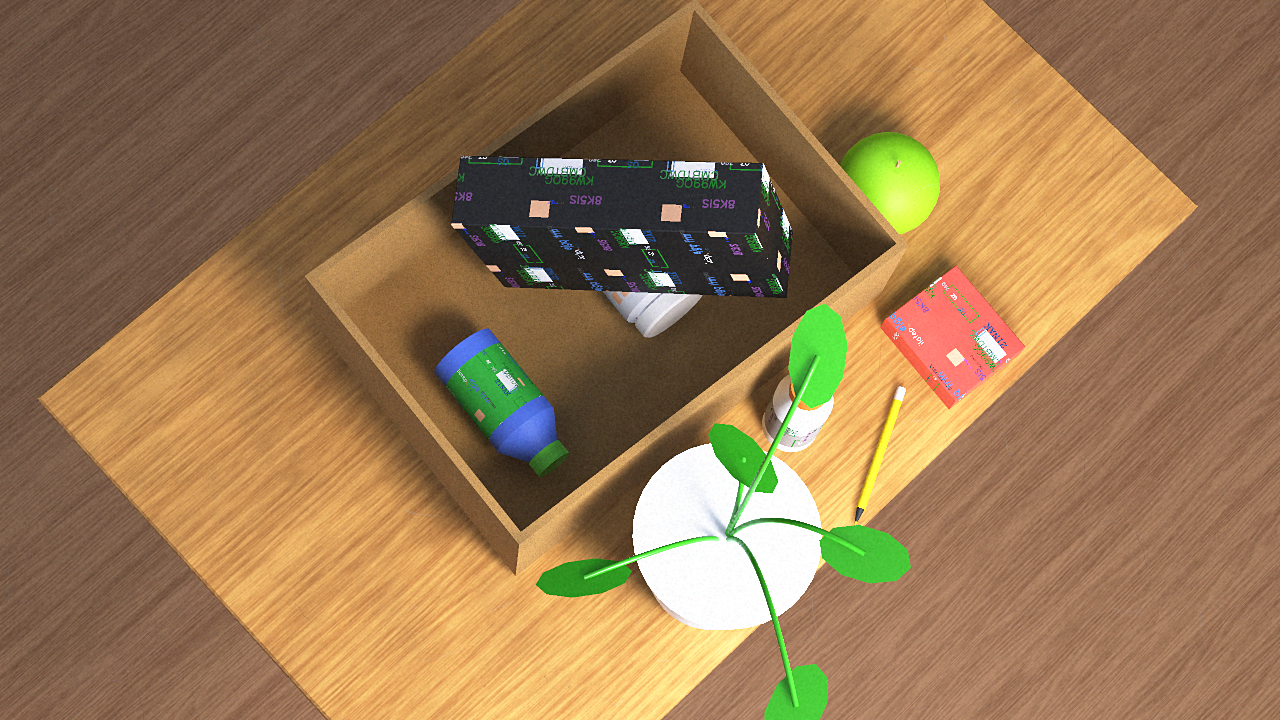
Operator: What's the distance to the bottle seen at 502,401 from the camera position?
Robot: Along the camera's viewing axis, the bottle seen at 502,401 is 5.5ft out.
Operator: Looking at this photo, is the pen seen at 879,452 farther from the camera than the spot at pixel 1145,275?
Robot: No.
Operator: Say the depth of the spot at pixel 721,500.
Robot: Along the camera's viewing axis, the spot at pixel 721,500 is 5.2ft out.
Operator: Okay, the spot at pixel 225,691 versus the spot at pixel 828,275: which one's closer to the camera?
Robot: Between the spot at pixel 225,691 and the spot at pixel 828,275, the one closer to the camera is the spot at pixel 828,275.
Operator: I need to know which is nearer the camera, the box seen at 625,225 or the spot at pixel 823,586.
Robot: Between the box seen at 625,225 and the spot at pixel 823,586, the one that comes first in depth is the box seen at 625,225.
